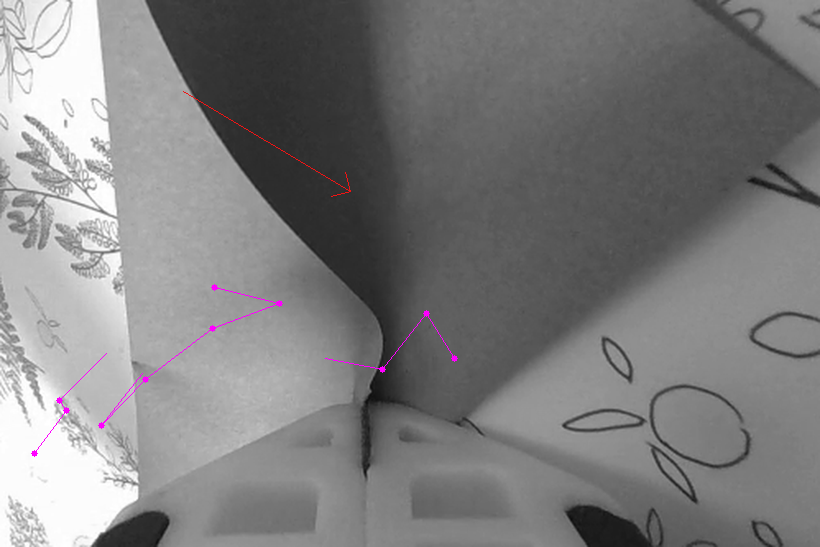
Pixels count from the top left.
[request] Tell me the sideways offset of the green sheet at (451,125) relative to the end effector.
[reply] right: 0.9 centimetres
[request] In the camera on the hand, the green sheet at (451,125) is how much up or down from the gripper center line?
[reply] up: 4.9 centimetres
